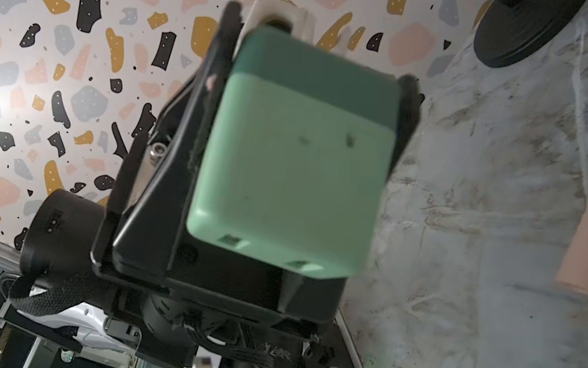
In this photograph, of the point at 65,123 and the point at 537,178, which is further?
the point at 65,123

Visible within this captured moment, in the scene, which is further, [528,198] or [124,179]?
[528,198]

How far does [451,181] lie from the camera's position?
474mm

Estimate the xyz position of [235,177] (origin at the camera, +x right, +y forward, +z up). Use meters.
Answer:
(-0.013, 0.082, 0.001)

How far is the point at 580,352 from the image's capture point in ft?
0.96

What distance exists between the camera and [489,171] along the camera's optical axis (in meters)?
0.44

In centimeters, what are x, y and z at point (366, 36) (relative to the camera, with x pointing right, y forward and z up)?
(9.4, 63.0, 19.6)

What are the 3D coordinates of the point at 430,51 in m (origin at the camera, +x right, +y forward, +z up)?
(0.186, 0.651, 0.176)

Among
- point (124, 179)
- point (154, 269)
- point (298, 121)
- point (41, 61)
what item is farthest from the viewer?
point (41, 61)

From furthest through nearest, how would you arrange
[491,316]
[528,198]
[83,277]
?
[528,198] > [491,316] > [83,277]

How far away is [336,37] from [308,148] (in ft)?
1.87

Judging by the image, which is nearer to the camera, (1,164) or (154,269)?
(154,269)

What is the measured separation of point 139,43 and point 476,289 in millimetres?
524

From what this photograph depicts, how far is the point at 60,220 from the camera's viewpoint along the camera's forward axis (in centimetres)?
19.7

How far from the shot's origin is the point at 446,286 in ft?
1.34

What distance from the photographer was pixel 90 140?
23.83 inches

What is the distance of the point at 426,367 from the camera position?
1.247 feet

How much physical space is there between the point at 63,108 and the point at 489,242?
1.966 feet

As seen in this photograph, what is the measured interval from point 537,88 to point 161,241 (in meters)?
0.42

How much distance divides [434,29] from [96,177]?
1.854 ft

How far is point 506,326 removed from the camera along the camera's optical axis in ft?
1.12

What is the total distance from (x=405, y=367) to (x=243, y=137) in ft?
1.24

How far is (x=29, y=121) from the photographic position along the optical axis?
0.58 metres
